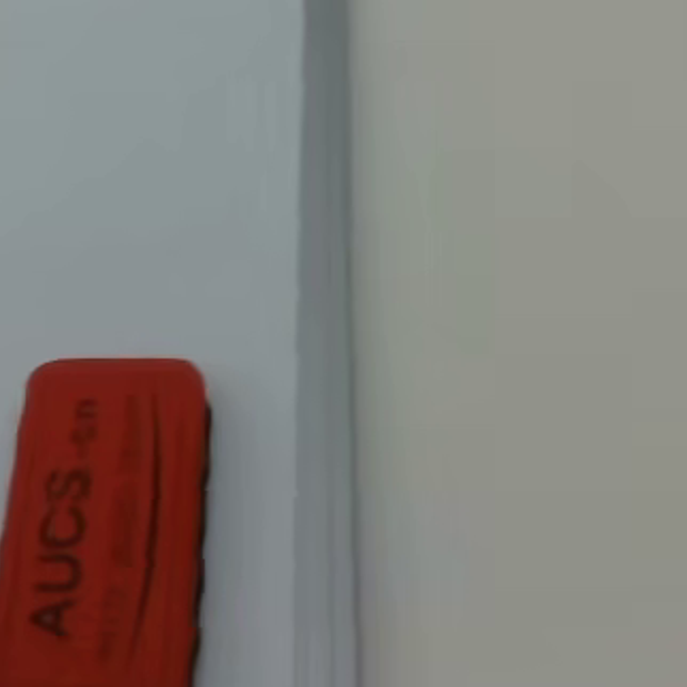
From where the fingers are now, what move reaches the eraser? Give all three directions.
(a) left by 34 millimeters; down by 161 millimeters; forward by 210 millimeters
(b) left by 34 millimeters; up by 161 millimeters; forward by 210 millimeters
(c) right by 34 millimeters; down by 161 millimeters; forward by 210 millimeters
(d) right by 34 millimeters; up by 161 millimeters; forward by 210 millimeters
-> a
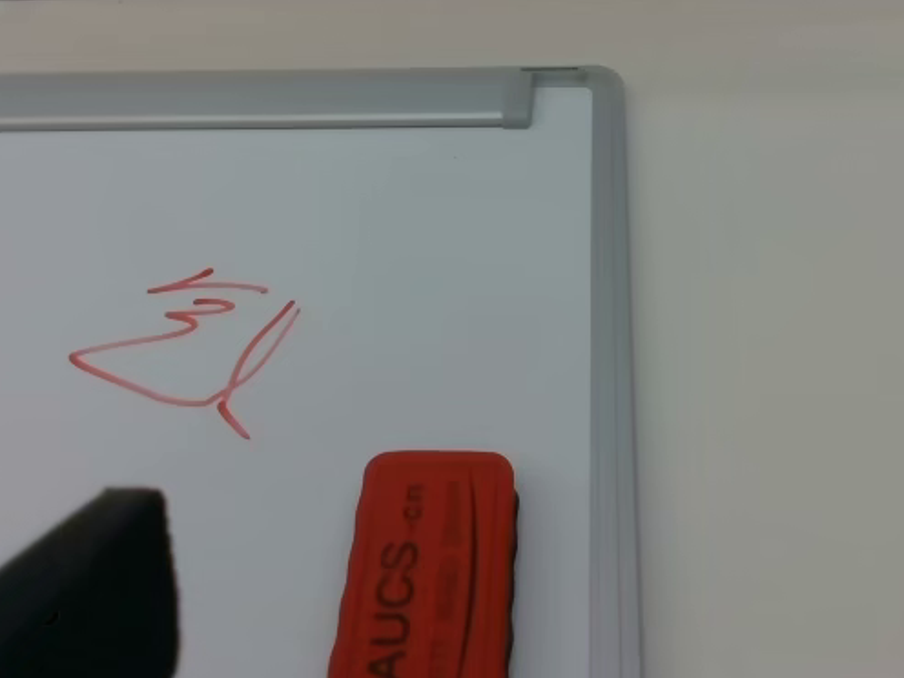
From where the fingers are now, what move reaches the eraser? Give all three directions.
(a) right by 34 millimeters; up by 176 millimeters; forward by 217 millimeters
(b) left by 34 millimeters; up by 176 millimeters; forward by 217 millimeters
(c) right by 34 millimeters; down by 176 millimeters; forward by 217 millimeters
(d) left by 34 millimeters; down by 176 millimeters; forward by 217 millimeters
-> d
